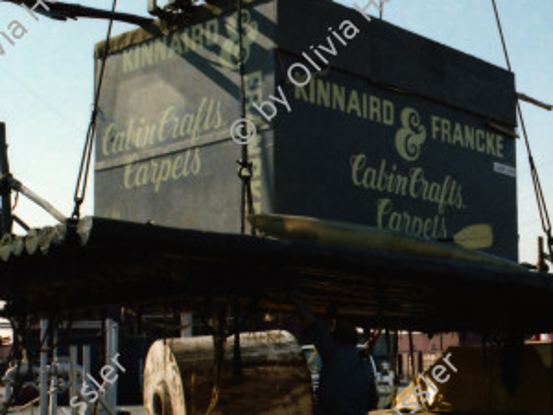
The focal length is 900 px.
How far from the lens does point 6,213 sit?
7.87 m

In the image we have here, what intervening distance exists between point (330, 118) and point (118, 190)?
2543mm

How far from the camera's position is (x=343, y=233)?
24.6 feet

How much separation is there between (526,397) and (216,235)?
7199 mm

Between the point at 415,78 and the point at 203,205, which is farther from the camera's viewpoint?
the point at 415,78

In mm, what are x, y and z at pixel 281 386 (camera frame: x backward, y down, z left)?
(-12213, 2431, -62)

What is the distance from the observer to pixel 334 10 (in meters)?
9.84

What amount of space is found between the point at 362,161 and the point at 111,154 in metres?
2.84

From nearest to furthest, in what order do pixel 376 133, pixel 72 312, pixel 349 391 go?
pixel 349 391 < pixel 72 312 < pixel 376 133

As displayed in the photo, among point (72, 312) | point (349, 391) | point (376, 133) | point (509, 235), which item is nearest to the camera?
point (349, 391)

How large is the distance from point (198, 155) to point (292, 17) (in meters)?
1.70

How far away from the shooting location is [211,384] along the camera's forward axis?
40.2 ft

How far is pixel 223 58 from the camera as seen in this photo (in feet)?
30.7

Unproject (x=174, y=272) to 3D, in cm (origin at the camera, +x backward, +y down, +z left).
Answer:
(-682, 48, 76)

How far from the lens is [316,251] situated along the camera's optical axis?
703 cm

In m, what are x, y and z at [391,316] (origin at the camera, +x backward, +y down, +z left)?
(-11.47, 1.39, -1.48)

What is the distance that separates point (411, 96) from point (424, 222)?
154cm

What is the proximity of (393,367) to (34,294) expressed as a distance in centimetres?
642

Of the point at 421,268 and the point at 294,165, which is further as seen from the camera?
the point at 294,165

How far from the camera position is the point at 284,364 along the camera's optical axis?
12.4 metres

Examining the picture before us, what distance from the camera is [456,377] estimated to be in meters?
12.5

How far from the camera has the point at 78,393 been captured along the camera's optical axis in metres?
15.0
